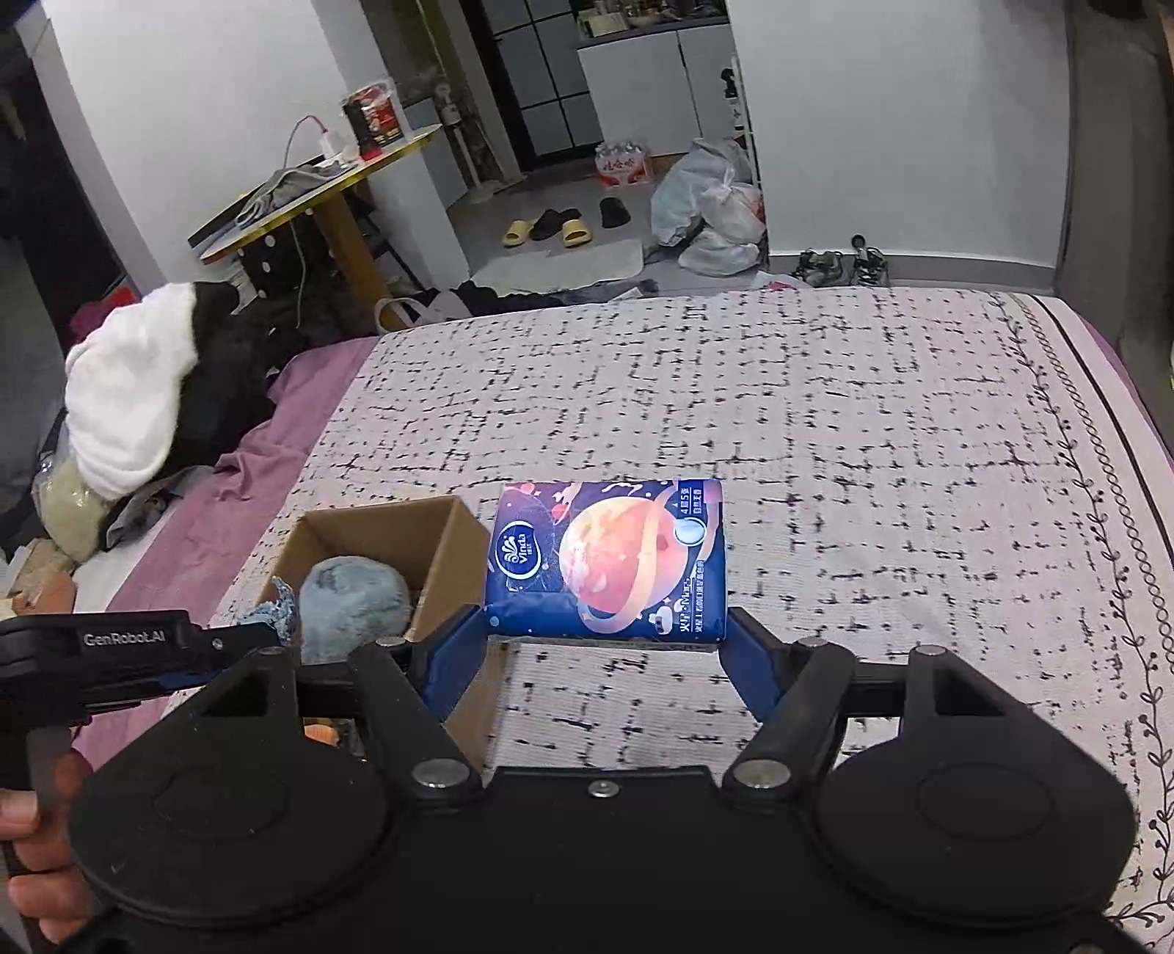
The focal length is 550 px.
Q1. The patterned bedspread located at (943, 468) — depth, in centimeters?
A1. 35.8

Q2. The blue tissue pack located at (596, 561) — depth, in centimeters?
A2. 13.6

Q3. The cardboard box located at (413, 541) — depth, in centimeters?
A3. 35.2

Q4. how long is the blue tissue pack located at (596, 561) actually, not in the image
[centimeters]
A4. 6.1

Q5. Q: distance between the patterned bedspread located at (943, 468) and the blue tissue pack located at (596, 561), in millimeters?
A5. 343

